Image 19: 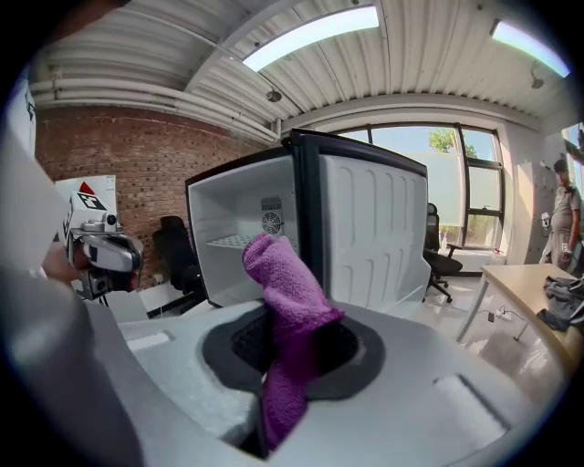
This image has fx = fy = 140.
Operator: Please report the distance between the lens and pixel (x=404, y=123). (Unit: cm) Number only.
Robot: 153
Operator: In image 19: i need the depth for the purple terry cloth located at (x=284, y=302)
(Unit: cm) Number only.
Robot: 8
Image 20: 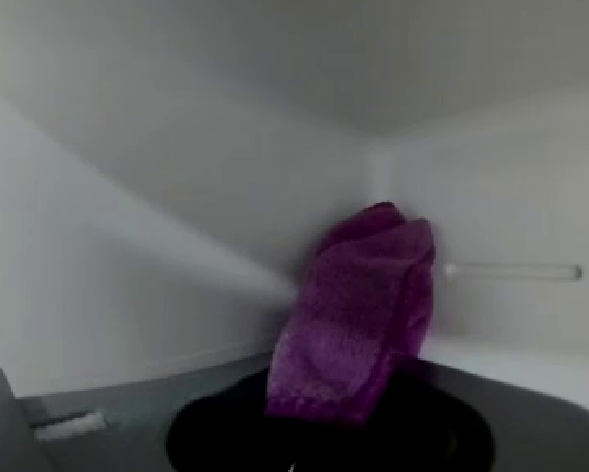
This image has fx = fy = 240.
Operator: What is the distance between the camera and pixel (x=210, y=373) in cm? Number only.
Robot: 8
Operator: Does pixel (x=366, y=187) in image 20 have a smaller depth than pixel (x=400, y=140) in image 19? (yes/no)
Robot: Yes
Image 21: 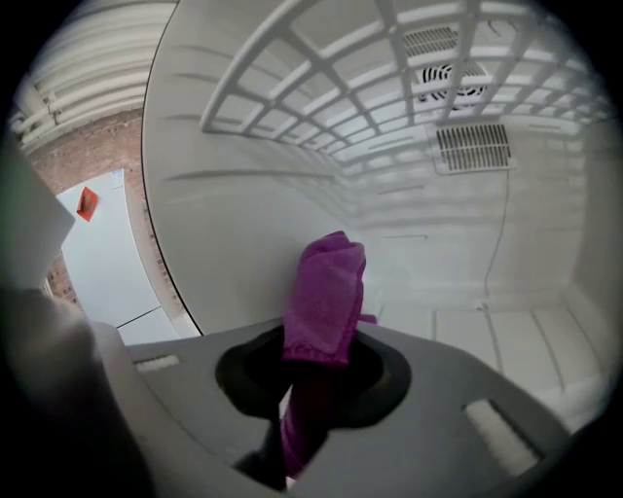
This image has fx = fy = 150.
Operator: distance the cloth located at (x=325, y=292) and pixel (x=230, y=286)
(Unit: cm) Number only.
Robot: 6
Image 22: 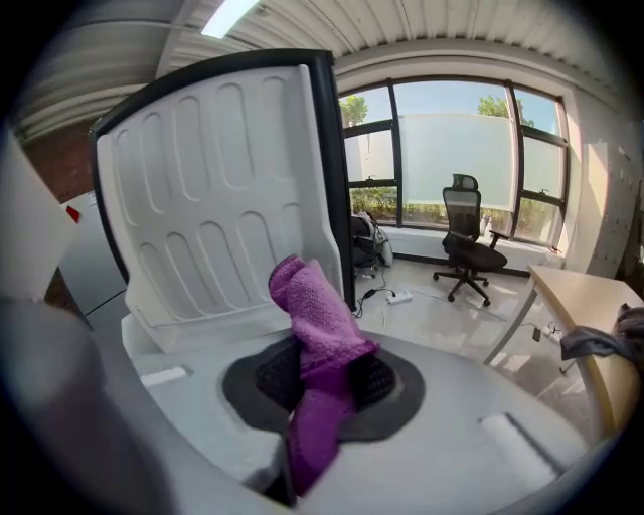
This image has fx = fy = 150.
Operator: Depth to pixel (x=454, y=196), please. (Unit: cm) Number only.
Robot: 112
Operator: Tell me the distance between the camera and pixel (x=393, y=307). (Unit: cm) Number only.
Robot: 131
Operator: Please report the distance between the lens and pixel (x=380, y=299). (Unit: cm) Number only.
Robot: 143
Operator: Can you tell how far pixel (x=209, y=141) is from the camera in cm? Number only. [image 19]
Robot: 155
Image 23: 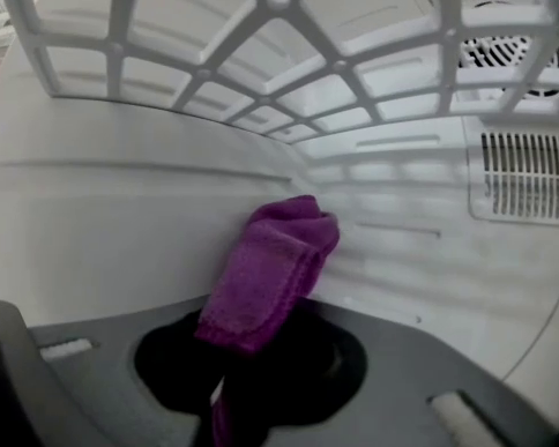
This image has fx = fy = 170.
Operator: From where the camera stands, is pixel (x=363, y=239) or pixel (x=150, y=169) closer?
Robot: pixel (x=150, y=169)
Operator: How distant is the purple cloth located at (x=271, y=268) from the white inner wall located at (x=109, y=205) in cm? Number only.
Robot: 8
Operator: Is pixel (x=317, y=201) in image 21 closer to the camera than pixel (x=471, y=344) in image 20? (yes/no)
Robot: No
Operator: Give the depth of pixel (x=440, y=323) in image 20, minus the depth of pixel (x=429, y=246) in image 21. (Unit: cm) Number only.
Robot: -5
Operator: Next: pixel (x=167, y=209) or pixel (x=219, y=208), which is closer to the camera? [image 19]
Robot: pixel (x=219, y=208)
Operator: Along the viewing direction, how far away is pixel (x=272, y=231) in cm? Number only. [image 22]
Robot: 20
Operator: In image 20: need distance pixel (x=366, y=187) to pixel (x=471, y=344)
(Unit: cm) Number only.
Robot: 10
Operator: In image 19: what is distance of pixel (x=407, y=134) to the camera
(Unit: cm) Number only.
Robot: 158
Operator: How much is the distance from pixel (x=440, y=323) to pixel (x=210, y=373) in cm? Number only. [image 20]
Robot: 10
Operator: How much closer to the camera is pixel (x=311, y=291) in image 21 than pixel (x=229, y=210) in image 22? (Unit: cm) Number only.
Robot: 9
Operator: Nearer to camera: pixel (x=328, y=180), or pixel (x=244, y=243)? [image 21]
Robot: pixel (x=244, y=243)
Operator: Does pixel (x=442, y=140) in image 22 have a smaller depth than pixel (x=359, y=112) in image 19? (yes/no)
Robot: Yes
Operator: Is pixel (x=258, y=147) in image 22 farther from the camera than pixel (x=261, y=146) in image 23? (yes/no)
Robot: Yes
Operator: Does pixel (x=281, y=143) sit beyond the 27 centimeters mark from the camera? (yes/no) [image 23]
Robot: No
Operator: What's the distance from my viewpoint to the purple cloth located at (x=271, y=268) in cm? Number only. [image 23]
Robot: 8
